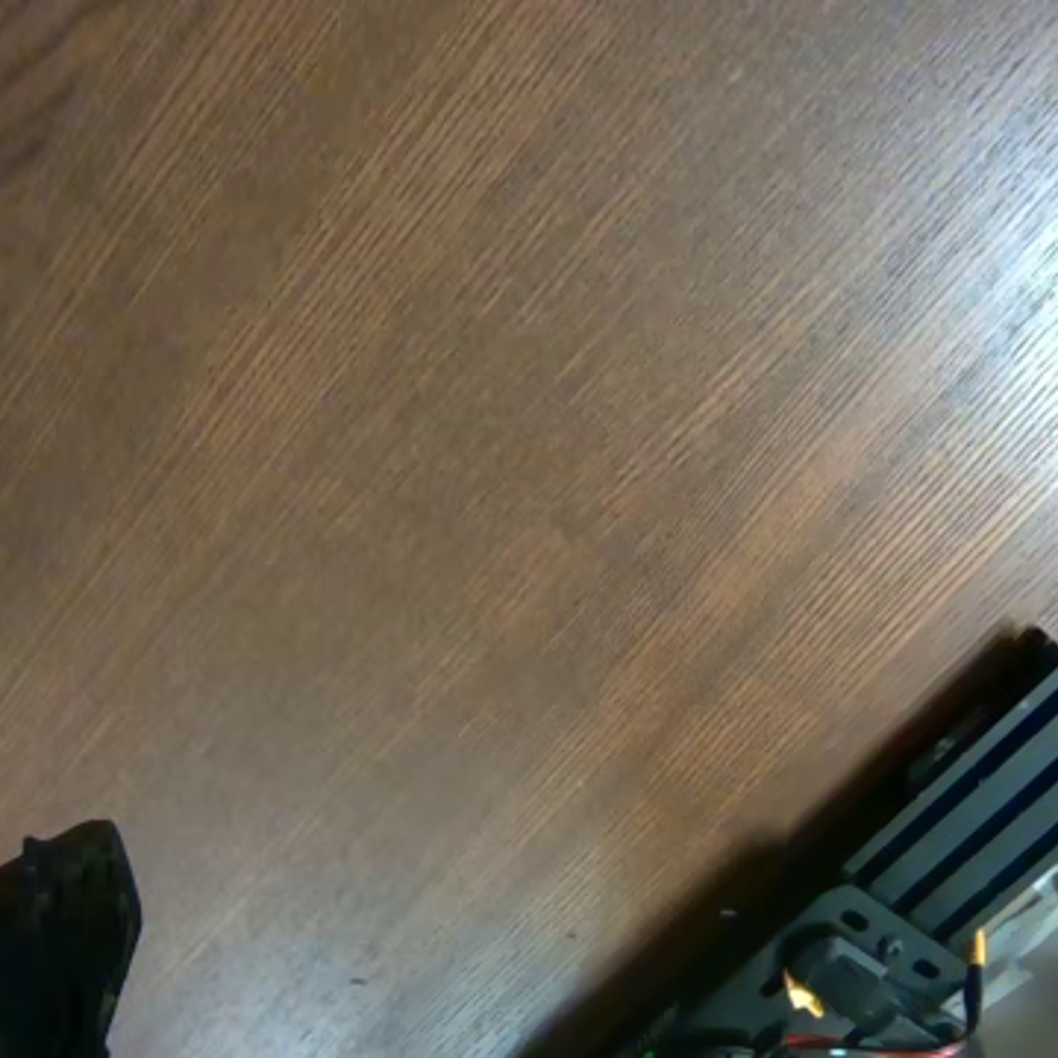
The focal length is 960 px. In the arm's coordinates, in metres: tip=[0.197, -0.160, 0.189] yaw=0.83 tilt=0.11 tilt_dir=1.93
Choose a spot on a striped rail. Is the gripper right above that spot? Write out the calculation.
Striped rail: at (1012, 777)
Going straight down, the gripper lands at: (562, 424)
Offset right in the picture ~ 0.142 m
Offset up in the picture ~ -0.110 m
Picture right, in the arm's axes = (cos(yaw), sin(yaw)) = (cos(0.83), sin(0.83)) = (0.675, 0.738)
Picture up, in the arm's axes = (-sin(yaw), cos(yaw)) = (-0.738, 0.675)
Move = offset right * picture right + offset up * picture up = 0.142 * (0.675, 0.738) + (-0.110) * (-0.738, 0.675) = (0.177, 0.031) m
Target = tip + move = (0.197, -0.160) + (0.177, 0.031) = (0.374, -0.129) m
Distance to move = sqrt(0.177**2 + 0.031**2) = 0.180 m
Lined up (within 0.02 m)? 0.180 >= 0.02, so no
